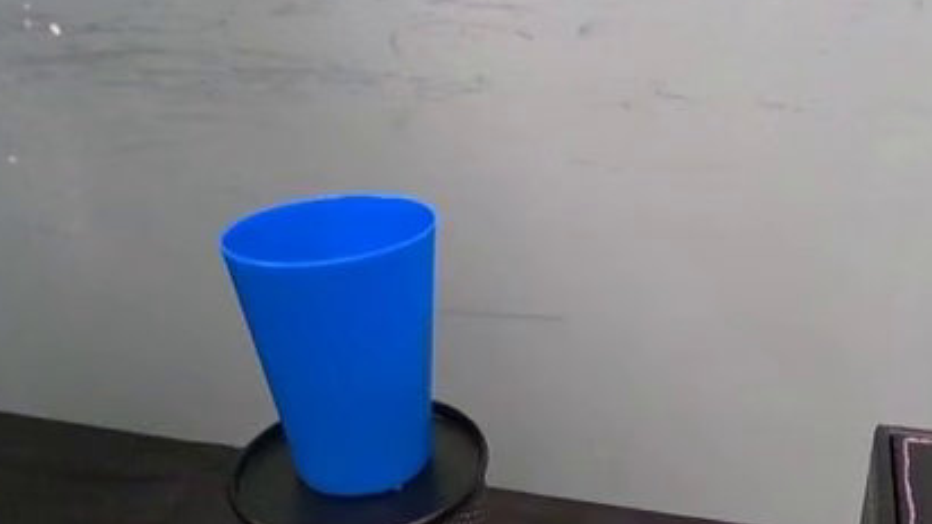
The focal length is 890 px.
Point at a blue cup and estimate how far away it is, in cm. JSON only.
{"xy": [332, 274], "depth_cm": 23.4}
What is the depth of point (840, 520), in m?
0.748
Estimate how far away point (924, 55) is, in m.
0.570
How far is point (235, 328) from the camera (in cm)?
82.9
